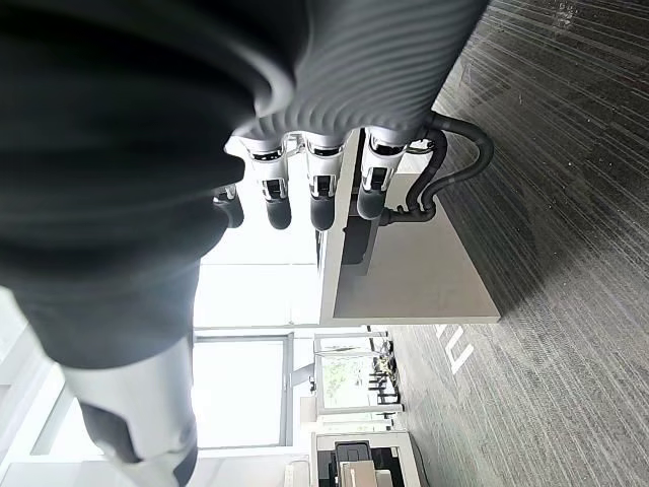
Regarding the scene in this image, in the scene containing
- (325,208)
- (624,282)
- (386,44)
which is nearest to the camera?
(386,44)

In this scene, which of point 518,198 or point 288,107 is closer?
point 288,107

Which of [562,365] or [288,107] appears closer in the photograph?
[288,107]

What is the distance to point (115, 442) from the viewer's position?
61 millimetres

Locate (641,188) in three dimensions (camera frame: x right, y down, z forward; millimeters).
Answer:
(588, -127, 557)

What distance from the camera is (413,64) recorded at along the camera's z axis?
67 mm

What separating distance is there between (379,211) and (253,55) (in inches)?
6.41

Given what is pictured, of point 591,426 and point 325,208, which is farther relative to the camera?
point 591,426

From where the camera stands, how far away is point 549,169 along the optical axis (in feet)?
2.481

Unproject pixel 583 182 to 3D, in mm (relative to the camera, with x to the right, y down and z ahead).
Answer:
(575, -163, 668)

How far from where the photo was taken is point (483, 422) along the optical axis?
3.894 feet

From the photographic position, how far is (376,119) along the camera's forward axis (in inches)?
3.17

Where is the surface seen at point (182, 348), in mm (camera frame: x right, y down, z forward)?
(-24, 17, 62)

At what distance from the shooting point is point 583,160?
2.185ft

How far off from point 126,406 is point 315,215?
0.154 metres

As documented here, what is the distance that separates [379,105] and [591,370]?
90.4 cm

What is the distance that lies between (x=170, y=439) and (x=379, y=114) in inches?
3.42

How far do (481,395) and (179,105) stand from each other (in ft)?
4.618

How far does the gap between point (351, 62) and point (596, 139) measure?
82.8 centimetres

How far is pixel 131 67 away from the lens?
4.3 cm

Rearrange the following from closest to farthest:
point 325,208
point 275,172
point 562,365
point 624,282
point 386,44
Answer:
point 386,44 < point 275,172 < point 325,208 < point 624,282 < point 562,365

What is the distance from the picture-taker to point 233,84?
0.052m

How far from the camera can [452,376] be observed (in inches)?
55.02
